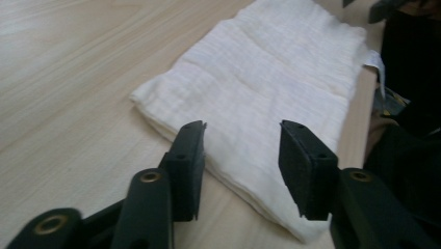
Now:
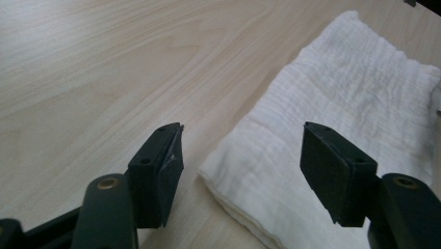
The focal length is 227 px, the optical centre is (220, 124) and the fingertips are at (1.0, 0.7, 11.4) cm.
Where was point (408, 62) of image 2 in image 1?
[340, 25]
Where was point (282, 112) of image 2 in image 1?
[212, 53]
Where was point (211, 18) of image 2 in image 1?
out of view
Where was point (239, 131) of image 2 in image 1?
[173, 69]
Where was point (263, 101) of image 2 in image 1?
[197, 45]
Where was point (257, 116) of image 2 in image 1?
[189, 57]
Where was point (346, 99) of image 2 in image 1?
[278, 49]
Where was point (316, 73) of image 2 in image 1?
[250, 26]
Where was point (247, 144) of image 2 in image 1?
[178, 78]
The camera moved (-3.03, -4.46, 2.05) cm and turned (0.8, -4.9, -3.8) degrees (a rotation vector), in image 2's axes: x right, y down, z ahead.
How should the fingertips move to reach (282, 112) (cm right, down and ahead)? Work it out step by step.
In image 1: (212, 53)
Lens distortion: small
With the camera's turn undone = (212, 53) rotated by (-0.8, 4.9, 3.8) degrees = (236, 57)
Parallax in y = 57 - 112 = -55 px
Pixels from centre = 57 - 124 = -67 px
Depth = (focal length · move down - pixels from centre · move ahead) / parallax = (227 · (-4.46) - (-67) · 2.05) / (-55) = (-1012.42 - (-137.35)) / (-55) = -875.07 / (-55) = 15.9 cm
Right of the camera = (x - centre x) · depth / focal length = (282 - 220) · 15.9 / 227 = 4.3 cm
Down from the camera = (y - centre y) · depth / focal length = (112 - 124) · 15.9 / 227 = -0.8 cm
From the fingertips = (right, down, depth) - fingertips = (4.3, -0.8, 15.9) - (1.0, 0.7, 11.4) = (3.3, -1.5, 4.5) cm
Is that point where the fingertips would close? no
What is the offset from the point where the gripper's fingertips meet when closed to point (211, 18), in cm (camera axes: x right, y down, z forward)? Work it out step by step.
In image 1: out of view, so can't triangulate
Depth ≈ 21.7 cm
Right of the camera ≈ -0.9 cm
Down from the camera ≈ -10.3 cm
From the fingertips = (right, down, depth) - fingertips = (-0.9, -10.3, 21.7) - (1.0, 0.7, 11.4) = (-1.9, -11.0, 10.3) cm
Is that point where the fingertips would close? no
